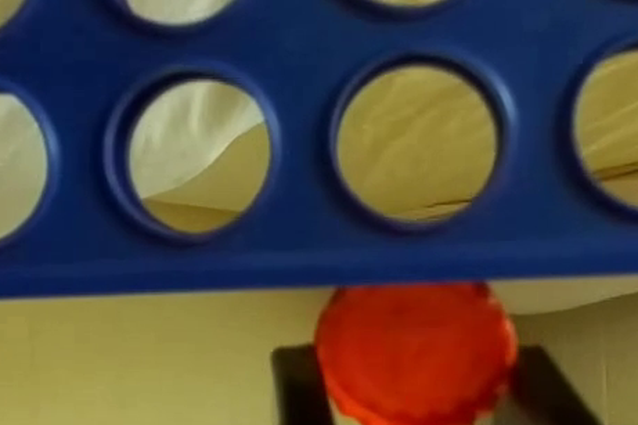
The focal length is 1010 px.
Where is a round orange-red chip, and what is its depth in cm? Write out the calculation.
Location: (415, 341)
Edges: (319, 366), (514, 359)
Size in pixels = sqrt((514 - 319)^2 + (366 - 359)^2) = 195 px
Real size: about 3.0 cm
Distance from the camera = focal length * real size / size in pixels = 1010 * 3.0 / 195 = 15.5 cm
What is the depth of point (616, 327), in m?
1.91
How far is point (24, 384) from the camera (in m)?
1.53
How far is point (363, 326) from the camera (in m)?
0.16
